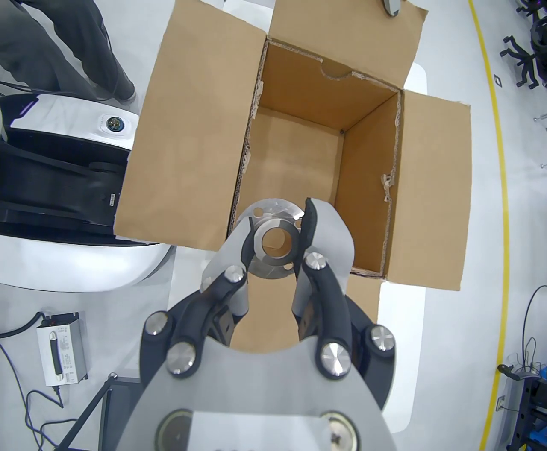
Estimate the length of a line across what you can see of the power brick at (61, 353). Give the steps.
True span ≈ 27.0 cm
Edges: (56, 315), (66, 384)
Span in pixels = √((66 - 56)² + (384 - 315)²) = 70 px
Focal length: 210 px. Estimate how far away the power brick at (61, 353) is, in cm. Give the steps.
Depth = focal length · true span / span in pixels = 210 · 27.0 / 70 = 81.0 cm
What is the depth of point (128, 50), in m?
0.969
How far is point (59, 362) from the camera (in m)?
0.729
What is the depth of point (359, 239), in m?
0.360
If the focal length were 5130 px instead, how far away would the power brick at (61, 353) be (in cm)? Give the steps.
Depth = focal length · true span / span in pixels = 5130 · 27.0 / 70 = 1978.7 cm
